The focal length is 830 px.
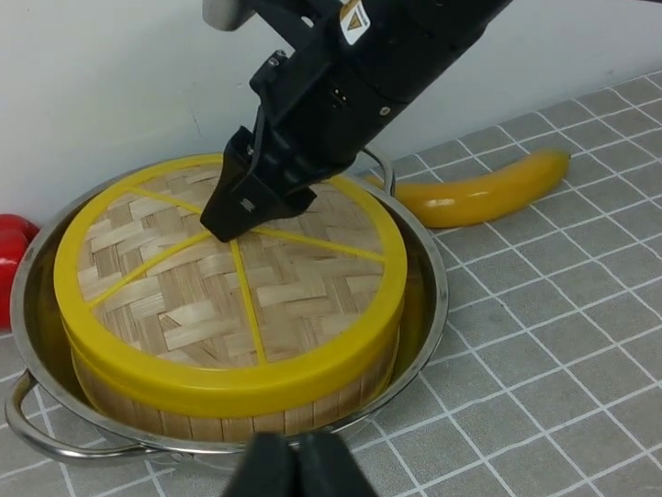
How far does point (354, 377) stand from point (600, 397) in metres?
0.20

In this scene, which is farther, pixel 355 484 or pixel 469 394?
pixel 469 394

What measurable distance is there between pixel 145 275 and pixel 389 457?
0.19m

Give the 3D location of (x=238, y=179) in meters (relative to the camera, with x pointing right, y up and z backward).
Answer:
(-0.050, 0.037, -0.442)

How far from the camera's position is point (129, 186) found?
0.54 metres

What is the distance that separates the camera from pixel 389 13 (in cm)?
35.0

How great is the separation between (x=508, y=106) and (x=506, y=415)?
36.2 cm

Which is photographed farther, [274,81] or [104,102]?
[104,102]

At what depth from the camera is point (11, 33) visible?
0.51 meters

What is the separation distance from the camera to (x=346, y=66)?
372mm

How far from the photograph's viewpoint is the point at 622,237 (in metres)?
0.70

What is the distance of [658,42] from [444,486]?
0.57 meters

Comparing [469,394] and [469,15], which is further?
[469,394]

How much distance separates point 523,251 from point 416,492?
0.25 meters

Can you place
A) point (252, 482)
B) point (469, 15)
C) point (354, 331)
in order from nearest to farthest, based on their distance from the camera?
point (252, 482) → point (469, 15) → point (354, 331)

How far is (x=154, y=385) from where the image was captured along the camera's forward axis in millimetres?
437

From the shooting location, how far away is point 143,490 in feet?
1.57

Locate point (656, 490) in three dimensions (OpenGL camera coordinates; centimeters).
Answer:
(19.6, -14.7, -51.1)

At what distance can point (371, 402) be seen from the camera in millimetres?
445

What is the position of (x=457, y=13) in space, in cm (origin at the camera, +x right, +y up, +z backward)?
(5.0, 9.4, -34.1)

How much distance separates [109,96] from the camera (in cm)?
56.9

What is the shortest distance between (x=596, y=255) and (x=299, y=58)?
381mm

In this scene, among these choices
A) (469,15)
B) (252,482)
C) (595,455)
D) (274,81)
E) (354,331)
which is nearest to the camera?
(252,482)
